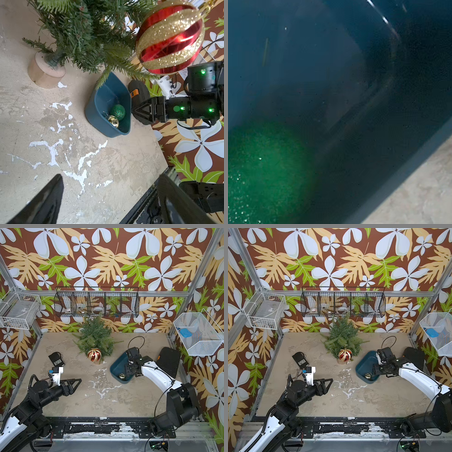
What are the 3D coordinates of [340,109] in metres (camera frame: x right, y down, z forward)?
(-0.002, -0.001, 0.208)

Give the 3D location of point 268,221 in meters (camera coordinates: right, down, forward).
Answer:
(-0.033, 0.049, 0.144)

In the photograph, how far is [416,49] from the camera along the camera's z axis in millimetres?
209

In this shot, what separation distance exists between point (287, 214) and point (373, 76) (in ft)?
0.338

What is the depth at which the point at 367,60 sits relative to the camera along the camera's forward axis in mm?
214

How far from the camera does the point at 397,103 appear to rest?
0.663 ft

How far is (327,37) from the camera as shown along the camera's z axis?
8.16 inches

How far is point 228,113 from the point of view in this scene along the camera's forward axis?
0.187 m

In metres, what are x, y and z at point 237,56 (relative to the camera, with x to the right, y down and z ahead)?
(-0.063, -0.033, 0.189)

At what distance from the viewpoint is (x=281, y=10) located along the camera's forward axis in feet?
0.653

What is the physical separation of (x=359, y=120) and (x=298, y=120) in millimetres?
37

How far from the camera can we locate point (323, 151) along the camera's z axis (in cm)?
20.3

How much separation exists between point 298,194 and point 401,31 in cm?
11.5

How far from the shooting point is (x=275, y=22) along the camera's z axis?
0.648ft

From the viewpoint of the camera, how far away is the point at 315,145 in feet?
0.664
